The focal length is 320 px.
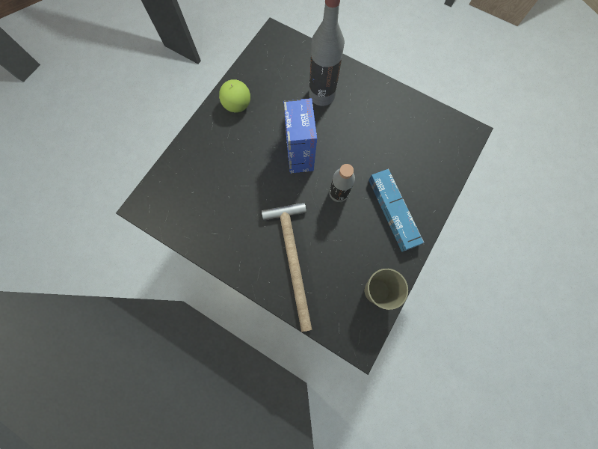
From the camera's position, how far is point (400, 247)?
79.0cm

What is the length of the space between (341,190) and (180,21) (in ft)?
5.313

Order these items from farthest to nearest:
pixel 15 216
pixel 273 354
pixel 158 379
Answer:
pixel 15 216 → pixel 273 354 → pixel 158 379

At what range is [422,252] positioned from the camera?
79.2 cm

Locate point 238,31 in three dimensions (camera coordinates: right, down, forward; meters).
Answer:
(-0.407, -1.292, 2.117)

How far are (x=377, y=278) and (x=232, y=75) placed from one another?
702mm

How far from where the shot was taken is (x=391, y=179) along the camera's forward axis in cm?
80.2

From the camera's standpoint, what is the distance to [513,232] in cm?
176.9

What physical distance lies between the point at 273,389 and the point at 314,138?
2.972 feet

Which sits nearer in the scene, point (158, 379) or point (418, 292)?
point (158, 379)

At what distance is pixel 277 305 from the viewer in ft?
2.490

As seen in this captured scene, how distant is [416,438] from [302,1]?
8.842ft

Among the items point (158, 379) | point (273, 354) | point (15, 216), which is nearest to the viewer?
point (158, 379)

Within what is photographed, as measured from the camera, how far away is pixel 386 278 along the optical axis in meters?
0.739

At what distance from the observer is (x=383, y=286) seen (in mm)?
767

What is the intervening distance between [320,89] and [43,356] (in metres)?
0.810

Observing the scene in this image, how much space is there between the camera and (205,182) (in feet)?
2.752

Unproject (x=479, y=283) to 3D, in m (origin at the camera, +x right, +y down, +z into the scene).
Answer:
(0.968, 0.315, 1.698)

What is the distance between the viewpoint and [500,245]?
175.0 cm

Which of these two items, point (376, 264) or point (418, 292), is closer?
point (376, 264)

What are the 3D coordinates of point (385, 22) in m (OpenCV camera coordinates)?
(0.582, -1.359, 2.135)

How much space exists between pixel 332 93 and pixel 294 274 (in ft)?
1.626
